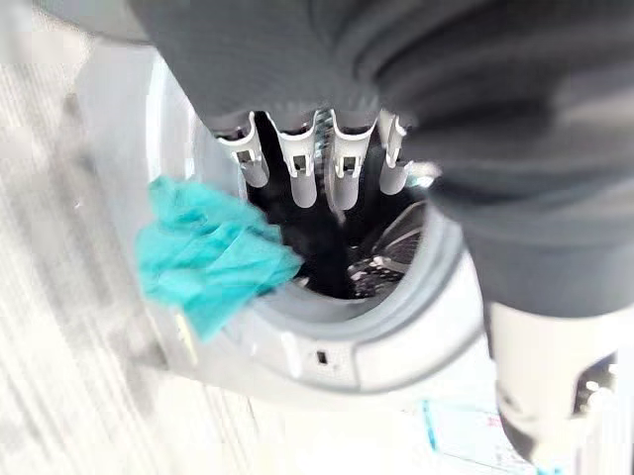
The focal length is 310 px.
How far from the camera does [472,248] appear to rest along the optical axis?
0.084 meters

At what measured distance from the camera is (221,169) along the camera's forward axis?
375 mm

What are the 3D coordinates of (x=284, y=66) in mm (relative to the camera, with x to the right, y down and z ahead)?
(-9, -46, 76)

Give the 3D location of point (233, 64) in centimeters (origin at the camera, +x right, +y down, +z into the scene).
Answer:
(-2.3, -4.9, 8.1)

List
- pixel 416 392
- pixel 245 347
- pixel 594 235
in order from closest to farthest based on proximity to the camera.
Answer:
1. pixel 594 235
2. pixel 416 392
3. pixel 245 347

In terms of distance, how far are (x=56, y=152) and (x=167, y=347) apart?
0.352 meters

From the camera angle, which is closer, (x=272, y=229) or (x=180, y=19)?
(x=180, y=19)

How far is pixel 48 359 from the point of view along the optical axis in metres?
0.444

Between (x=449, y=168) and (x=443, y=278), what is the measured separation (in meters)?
0.214

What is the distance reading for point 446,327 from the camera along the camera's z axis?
27.1 centimetres

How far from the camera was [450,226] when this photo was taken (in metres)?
0.251

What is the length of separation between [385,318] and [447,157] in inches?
10.06

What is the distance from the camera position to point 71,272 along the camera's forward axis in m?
0.467

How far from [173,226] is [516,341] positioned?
385mm

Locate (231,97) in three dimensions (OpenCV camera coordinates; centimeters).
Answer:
(-2.8, -4.8, 9.4)

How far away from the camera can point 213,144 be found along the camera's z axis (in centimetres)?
36.5

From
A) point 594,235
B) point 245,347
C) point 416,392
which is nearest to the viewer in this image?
point 594,235

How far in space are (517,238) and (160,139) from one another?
42.7 centimetres

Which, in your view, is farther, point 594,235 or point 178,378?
point 178,378

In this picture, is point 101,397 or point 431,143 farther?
point 101,397

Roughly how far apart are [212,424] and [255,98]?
2.328ft

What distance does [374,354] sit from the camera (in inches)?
12.64

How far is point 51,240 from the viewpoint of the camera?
1.467 feet
